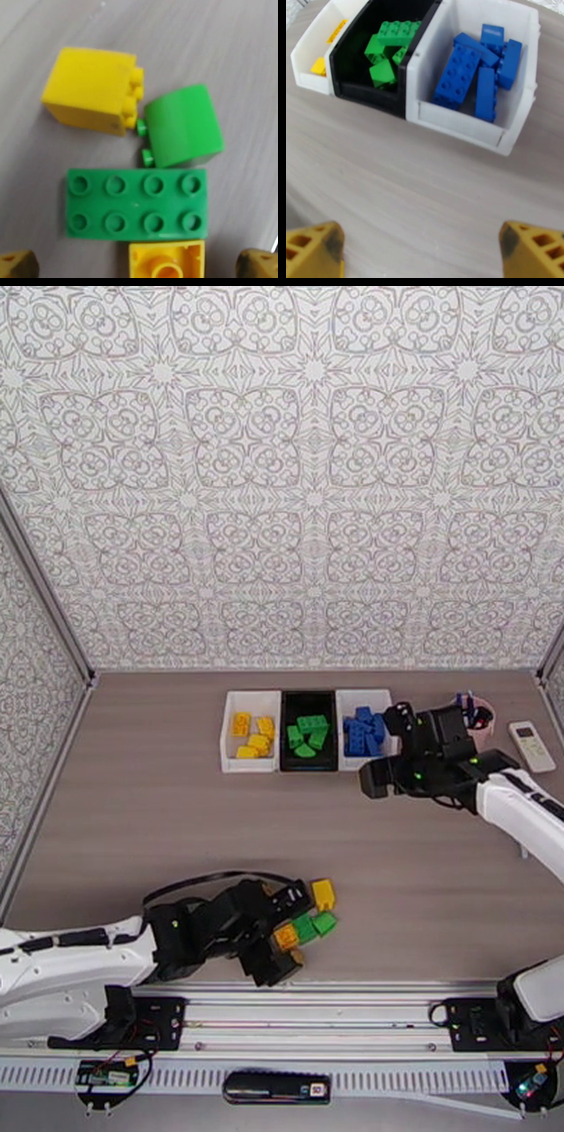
[INFO] wrist-cam end effector alignment to the flat green eight-stud brick near (136, 203): Left by 0 centimeters, up by 2 centimeters
[INFO] the flat green eight-stud brick near (136, 203) distance along gripper axis: 2 centimeters
